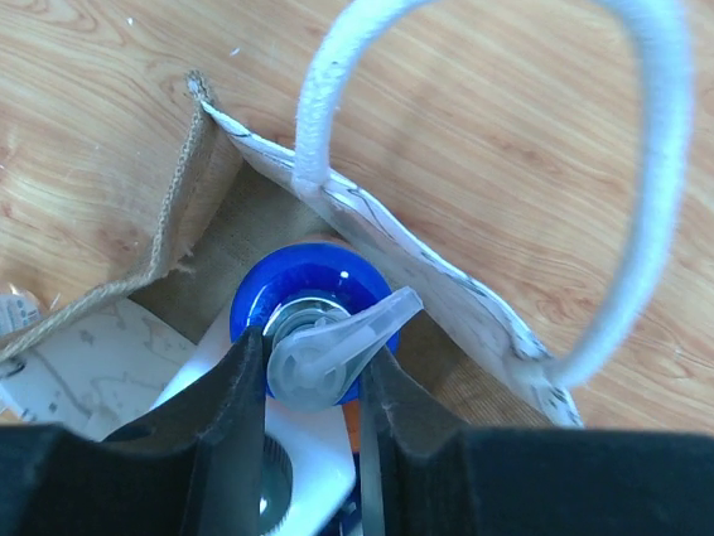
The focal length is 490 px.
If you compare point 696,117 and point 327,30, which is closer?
point 327,30

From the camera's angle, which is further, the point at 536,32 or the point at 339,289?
the point at 536,32

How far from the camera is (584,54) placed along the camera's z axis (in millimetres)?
326

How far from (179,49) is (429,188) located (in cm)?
17.9

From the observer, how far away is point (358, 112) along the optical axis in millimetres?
315

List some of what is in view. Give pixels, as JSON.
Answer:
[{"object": "blue-capped bottle", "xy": [312, 293]}, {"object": "white rope handle", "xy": [643, 167]}]

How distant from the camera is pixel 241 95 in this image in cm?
30.4

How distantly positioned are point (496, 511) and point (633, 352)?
0.383m

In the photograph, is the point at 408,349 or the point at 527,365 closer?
the point at 527,365

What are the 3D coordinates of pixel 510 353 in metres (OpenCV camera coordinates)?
(0.064, 0.036, 0.208)

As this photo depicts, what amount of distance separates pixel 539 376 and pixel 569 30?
0.246 metres

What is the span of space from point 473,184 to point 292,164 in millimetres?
186

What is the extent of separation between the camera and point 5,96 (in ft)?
0.944

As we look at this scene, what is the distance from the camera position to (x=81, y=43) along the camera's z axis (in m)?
0.289

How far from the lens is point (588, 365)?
164 millimetres

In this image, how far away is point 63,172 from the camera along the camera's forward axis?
11.71 inches

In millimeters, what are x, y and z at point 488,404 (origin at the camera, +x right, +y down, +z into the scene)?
(70, 73, 263)

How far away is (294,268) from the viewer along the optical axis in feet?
0.551
